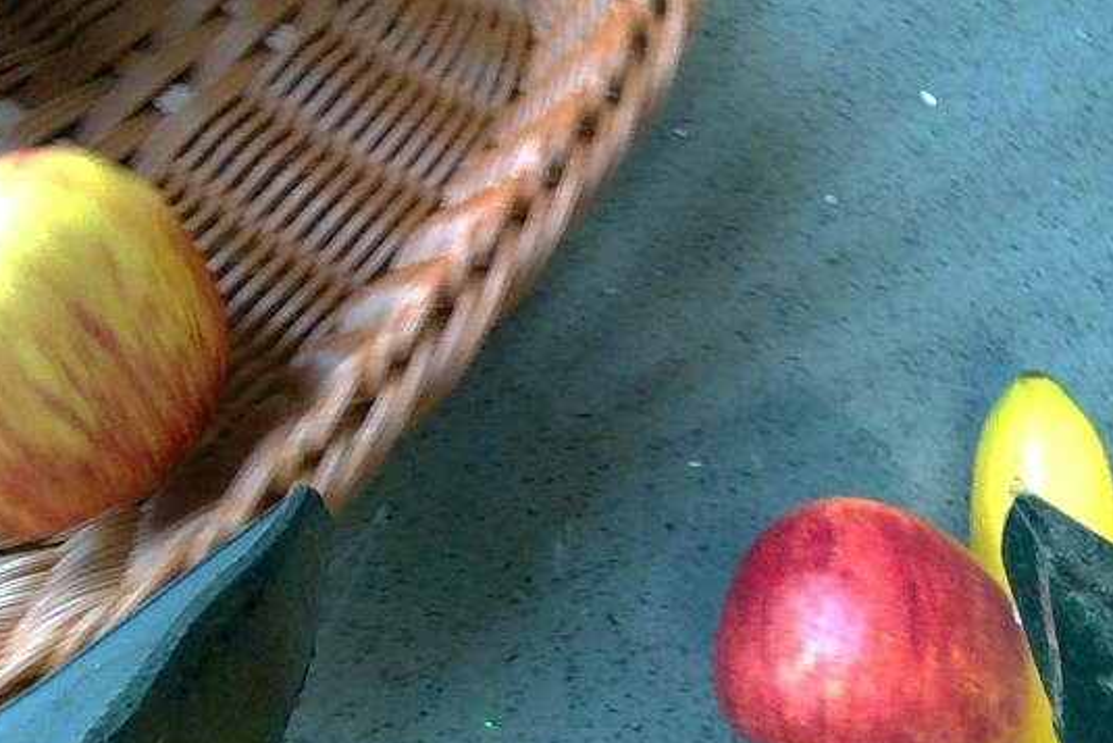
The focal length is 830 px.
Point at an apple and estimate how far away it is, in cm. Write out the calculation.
Position in the image: (73, 325)
Endpoints: (73, 148), (73, 525)
Apparent size = 525 - 148 = 377 px
Physical size ≈ 7.2 cm
Distance from the camera = focal length · physical size / apparent size = 830 · 7.2 / 377 = 15.9 cm
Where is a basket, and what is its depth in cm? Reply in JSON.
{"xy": [379, 65], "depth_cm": 23.8}
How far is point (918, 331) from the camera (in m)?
0.277
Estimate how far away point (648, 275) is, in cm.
26.2
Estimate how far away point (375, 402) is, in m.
0.161
